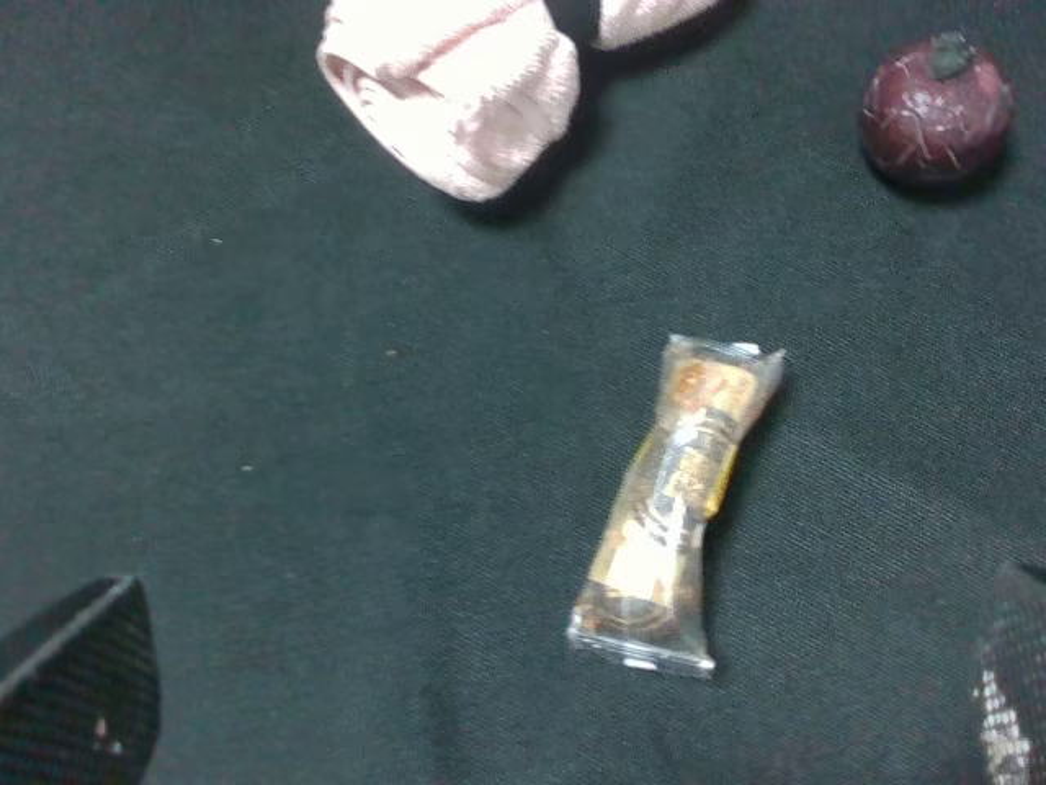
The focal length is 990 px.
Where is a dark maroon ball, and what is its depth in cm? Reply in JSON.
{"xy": [938, 98], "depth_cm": 39.4}
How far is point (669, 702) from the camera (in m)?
0.388
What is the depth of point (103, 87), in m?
0.441
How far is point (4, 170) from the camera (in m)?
0.431
